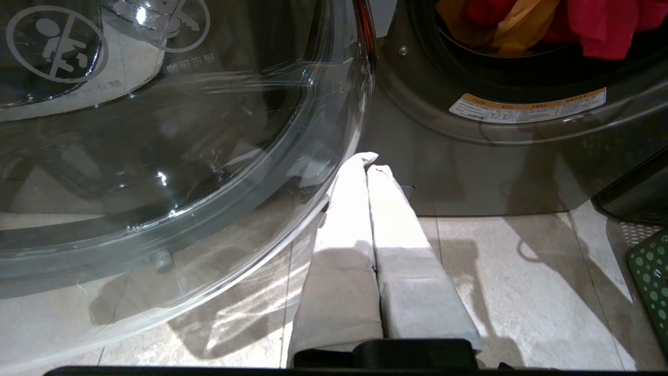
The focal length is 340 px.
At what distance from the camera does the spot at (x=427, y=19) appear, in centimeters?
About 39.7 cm

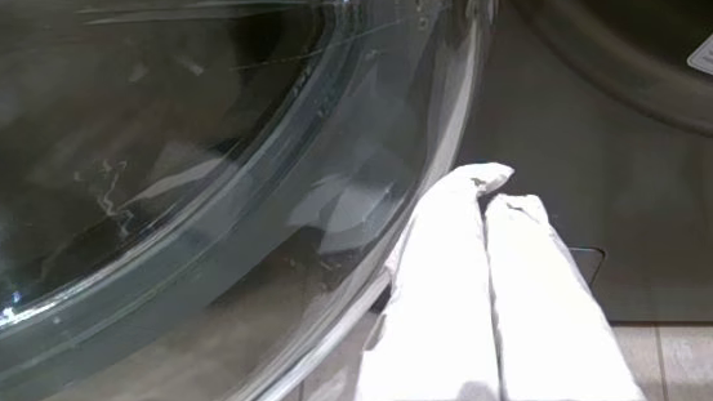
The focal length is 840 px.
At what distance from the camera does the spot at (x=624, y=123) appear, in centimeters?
About 54.2 cm

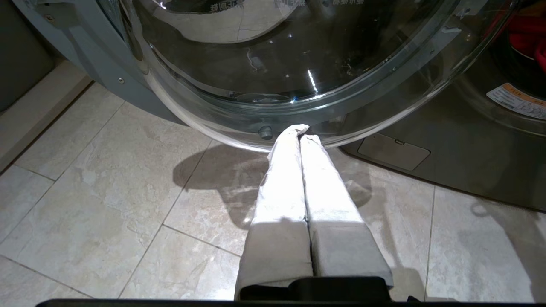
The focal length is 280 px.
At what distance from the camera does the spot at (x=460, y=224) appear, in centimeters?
About 76.3 cm

